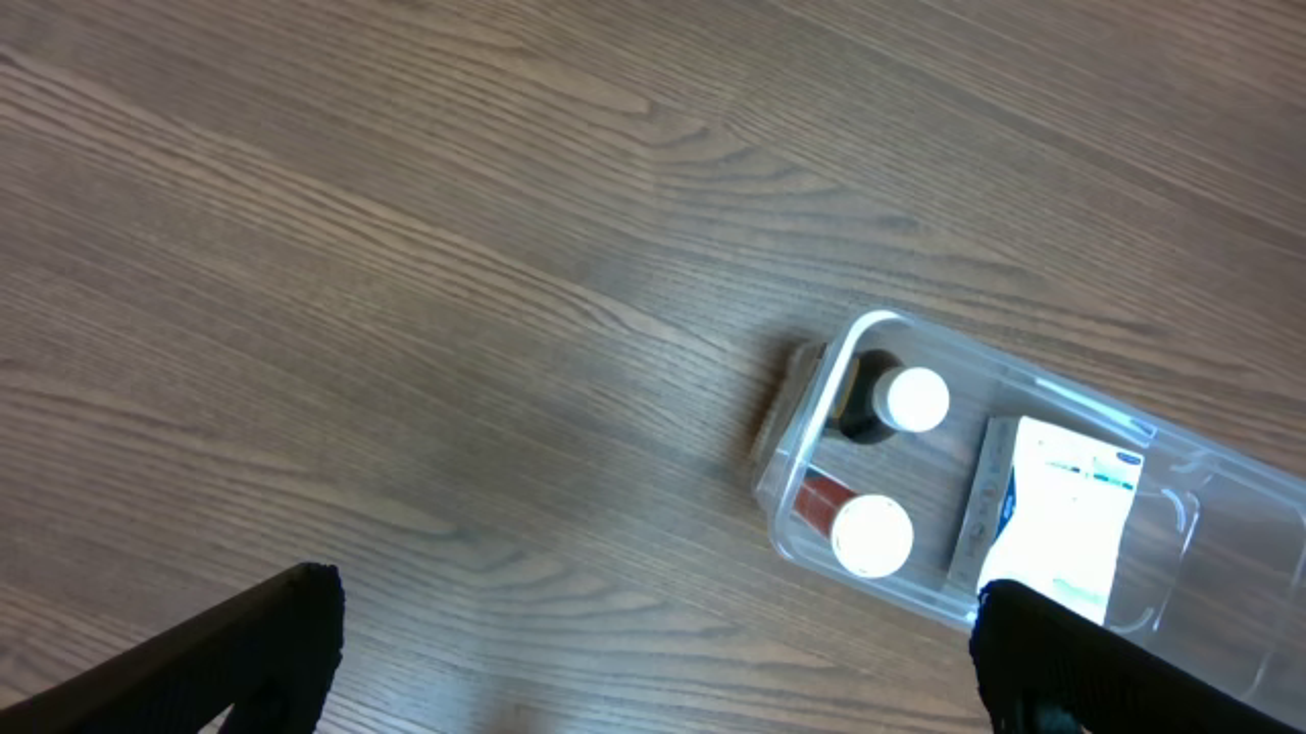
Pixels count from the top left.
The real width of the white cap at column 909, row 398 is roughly 0.03 metres.
